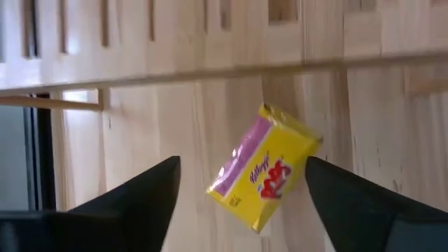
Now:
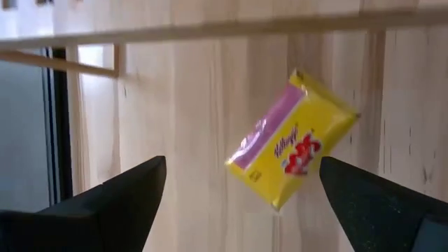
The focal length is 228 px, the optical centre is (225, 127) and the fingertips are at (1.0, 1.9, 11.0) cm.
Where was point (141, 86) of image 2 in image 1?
[125, 118]
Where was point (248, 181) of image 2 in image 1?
[228, 207]
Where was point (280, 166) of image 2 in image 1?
[257, 191]
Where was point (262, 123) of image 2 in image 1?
[237, 152]
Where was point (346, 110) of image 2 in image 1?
[309, 137]
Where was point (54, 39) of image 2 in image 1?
[41, 87]
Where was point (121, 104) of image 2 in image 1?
[106, 135]
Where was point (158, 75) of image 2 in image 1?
[142, 107]
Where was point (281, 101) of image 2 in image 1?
[253, 131]
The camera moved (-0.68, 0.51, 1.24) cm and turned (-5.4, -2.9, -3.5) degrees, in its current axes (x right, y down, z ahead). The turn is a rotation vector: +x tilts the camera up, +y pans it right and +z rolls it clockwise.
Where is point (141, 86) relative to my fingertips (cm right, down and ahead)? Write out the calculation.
Same point in image 1: (125, 118)
Lens distortion: small
With the camera's turn undone = (125, 118) rotated by (5.4, 2.9, 3.5) degrees = (139, 91)
Disparity in y = 91 - 86 = 5 px, too small to triangulate
Depth ≈ 30.6 cm
Right of the camera ≈ -11.4 cm
Down from the camera ≈ -5.6 cm
From the fingertips = (right, down, depth) - fingertips = (-11.4, -5.6, 30.6) - (1.0, 1.9, 11.0) = (-12.4, -7.5, 19.6) cm
Is that point where the fingertips would close? no
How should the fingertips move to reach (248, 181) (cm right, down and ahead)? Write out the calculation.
Same point in image 1: (228, 207)
Lens distortion: small
With the camera's turn undone = (228, 207) rotated by (5.4, 2.9, 3.5) degrees = (235, 184)
Disparity in x = 235 - 248 = -13 px
Pixels from centre = 235 - 225 = 10 px
Depth = (focal length * move right - pixels from centre * move ahead) / disparity = (228 * (-0.68) - 10 * 1.24) / (-13) = (-155.04 - 12.4) / (-13) = -167.44 / (-13) = 12.9 cm
Right of the camera = (x - centre x) * depth / focal length = (248 - 225) * 12.9 / 228 = 1.3 cm
Down from the camera = (y - centre y) * depth / focal length = (181 - 127) * 12.9 / 228 = 3.1 cm
From the fingertips = (right, down, depth) - fingertips = (1.3, 3.1, 12.9) - (1.0, 1.9, 11.0) = (0.3, 1.2, 1.9) cm
Is that point where the fingertips would close? maybe
